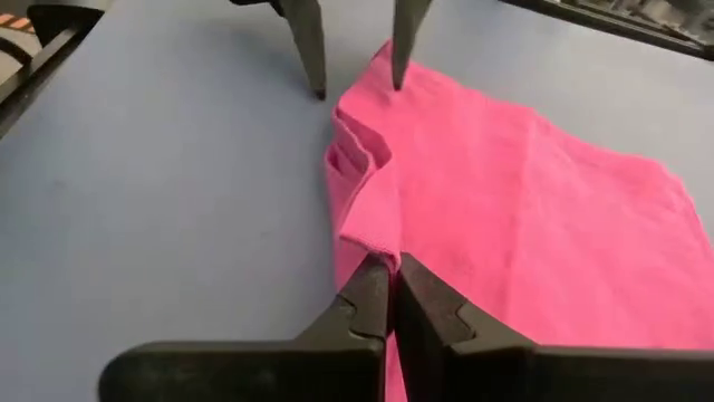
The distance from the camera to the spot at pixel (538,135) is 243 mm.
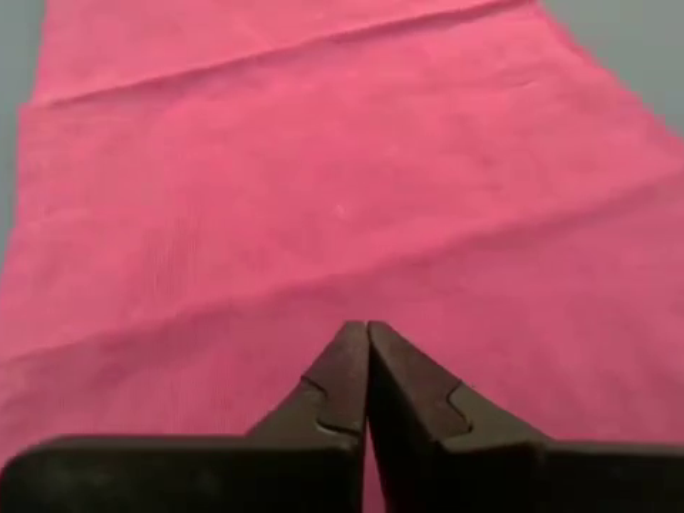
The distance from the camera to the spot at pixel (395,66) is 216 mm.
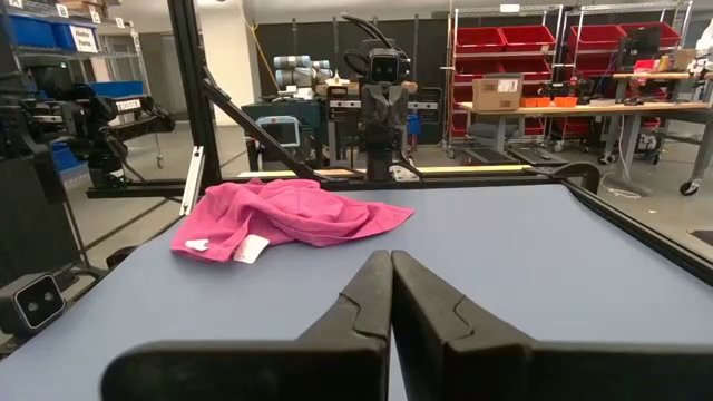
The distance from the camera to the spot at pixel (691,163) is 3413 mm.
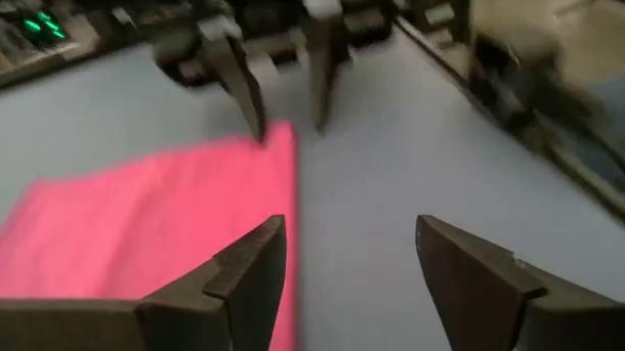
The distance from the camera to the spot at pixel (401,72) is 282 mm.
